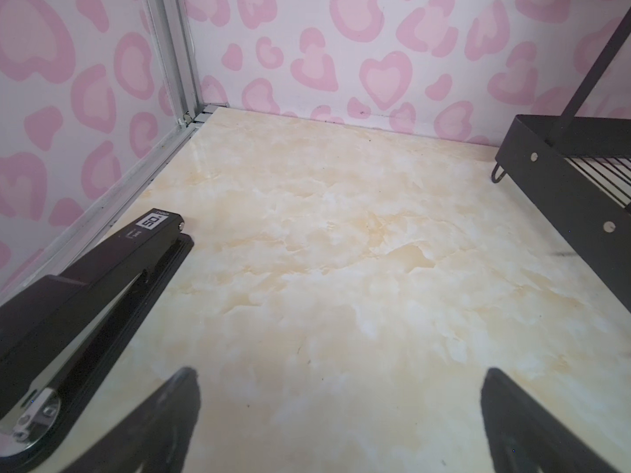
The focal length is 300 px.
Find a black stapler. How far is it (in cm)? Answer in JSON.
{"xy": [15, 380], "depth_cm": 12.8}
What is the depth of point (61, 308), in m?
0.146
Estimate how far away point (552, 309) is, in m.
0.239
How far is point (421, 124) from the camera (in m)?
0.455
